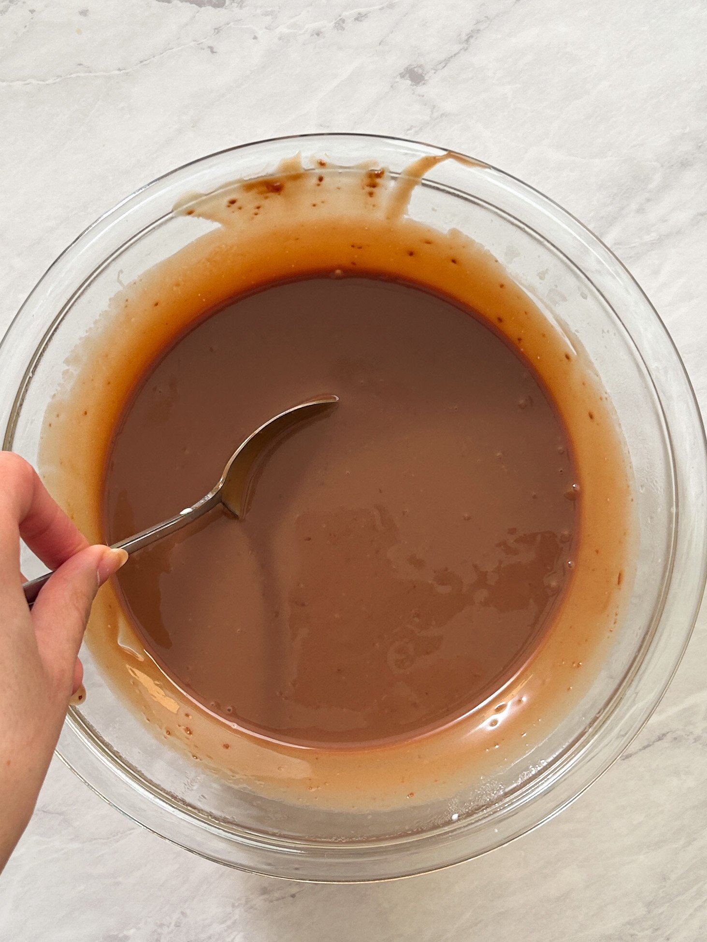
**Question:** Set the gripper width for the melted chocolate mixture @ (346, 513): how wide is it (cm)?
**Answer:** 15.4 cm

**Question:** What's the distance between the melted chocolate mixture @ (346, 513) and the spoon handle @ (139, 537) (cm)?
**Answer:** 6.8 cm

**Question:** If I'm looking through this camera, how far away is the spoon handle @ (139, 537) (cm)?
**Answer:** 35.2 cm

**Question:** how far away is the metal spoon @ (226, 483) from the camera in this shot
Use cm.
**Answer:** 37.2 cm

